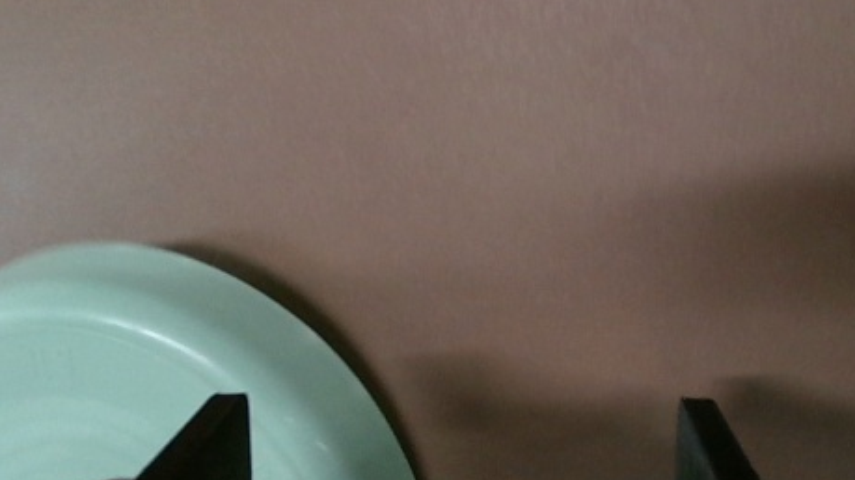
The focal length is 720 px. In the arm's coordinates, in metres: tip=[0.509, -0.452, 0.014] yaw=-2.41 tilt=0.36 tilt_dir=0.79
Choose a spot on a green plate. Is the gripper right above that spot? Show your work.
Green plate: at (77, 374)
Where the gripper would land: (496, 378)
Gap right in the picture ≈ -0.119 m
Gap up in the picture ≈ -0.006 m
Picture right, in the arm's axes = (cos(yaw), sin(yaw)) = (cos(-2.41), sin(-2.41)) = (-0.744, -0.668)
Picture up, in the arm's axes = (-sin(yaw), cos(yaw)) = (0.668, -0.744)
Move = gap right · picture right + gap up · picture up = -0.119 · (-0.744, -0.668) + (-0.006) · (0.668, -0.744) = (0.085, 0.084) m
Goal = tip + move = (0.509, -0.452) + (0.085, 0.084) = (0.594, -0.368) m
Length of the move = √(0.085² + 0.084²) = 0.120 m
Lined up (within 0.02 m)? 0.120 ≥ 0.02, so no
